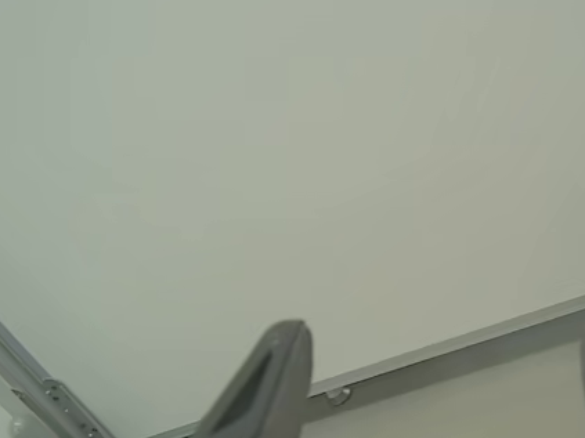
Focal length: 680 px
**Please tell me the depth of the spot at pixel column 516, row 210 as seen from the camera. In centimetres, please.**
Approximately 78 centimetres

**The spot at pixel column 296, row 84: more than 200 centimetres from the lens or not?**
No

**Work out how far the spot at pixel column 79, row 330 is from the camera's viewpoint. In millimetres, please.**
Approximately 1038 millimetres

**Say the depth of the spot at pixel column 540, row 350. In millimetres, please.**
Approximately 886 millimetres

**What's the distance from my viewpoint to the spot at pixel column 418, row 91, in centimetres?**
Approximately 75 centimetres

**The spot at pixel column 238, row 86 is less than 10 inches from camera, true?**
No

